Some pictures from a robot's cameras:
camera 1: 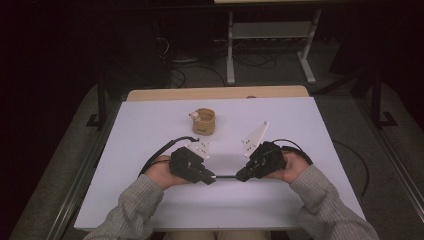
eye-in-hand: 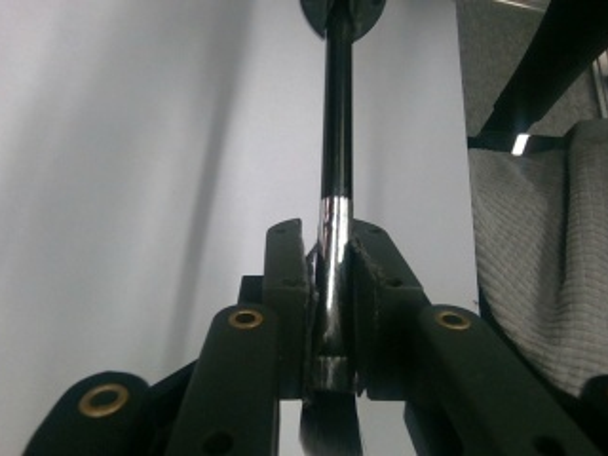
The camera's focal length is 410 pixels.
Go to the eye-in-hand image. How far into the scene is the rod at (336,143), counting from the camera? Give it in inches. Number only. 4.1
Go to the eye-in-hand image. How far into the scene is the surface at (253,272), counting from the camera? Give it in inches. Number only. 7.4
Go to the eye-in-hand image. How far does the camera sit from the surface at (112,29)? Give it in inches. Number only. 8.6
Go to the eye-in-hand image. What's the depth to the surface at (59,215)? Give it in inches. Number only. 7.1
